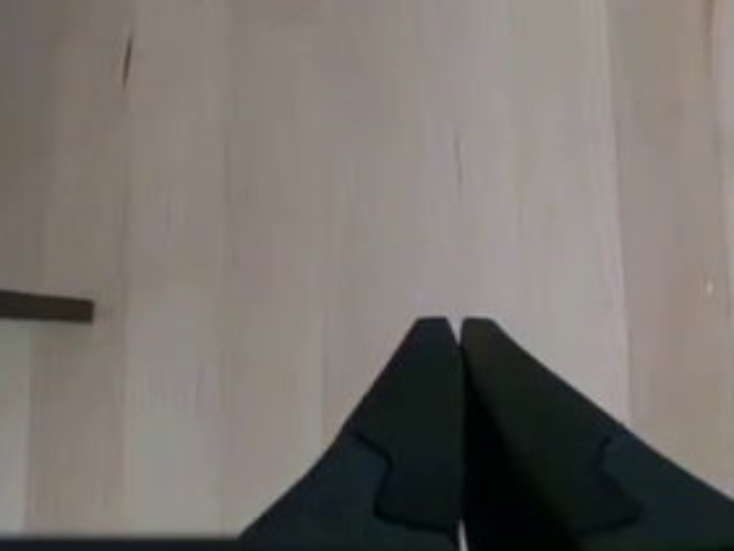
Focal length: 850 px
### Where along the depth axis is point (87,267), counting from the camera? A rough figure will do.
Around 0.41 m.

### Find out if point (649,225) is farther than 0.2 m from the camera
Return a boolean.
True

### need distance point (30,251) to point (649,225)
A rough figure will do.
Around 0.30 m.

